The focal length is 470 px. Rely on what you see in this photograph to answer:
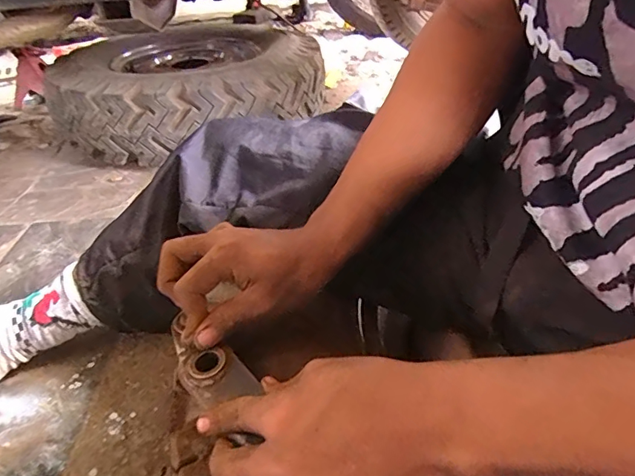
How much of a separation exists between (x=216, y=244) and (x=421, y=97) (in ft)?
0.68

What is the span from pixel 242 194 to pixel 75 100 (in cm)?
77.0

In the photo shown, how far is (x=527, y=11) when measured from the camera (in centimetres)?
26.2

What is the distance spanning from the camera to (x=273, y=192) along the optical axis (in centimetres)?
49.5

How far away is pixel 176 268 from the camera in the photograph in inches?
15.34

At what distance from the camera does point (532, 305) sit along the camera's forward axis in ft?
1.20

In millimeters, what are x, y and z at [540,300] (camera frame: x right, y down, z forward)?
(163, 44, 360)

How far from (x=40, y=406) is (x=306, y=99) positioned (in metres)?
0.88

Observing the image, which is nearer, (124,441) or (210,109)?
(124,441)

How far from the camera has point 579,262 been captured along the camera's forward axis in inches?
12.19

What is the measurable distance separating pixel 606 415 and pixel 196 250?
0.29 m

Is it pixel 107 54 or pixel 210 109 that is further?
pixel 107 54

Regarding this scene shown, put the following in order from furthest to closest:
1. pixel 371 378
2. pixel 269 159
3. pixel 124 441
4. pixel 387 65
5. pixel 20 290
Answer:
pixel 387 65 → pixel 20 290 → pixel 124 441 → pixel 269 159 → pixel 371 378

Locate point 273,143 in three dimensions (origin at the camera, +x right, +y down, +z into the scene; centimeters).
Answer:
(-5.0, -10.7, 51.6)

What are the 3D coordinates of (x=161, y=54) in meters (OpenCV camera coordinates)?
(-0.472, -0.554, 1.366)

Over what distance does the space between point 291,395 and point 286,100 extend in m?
0.97

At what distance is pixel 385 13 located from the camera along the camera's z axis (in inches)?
66.60

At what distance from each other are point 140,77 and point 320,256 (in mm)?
892

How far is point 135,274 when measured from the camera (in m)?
0.58

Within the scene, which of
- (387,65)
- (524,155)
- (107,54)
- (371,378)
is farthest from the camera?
(387,65)

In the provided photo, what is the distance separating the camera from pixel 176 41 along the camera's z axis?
1.46m

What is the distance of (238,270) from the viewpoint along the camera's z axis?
37.2cm

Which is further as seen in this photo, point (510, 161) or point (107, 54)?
point (107, 54)
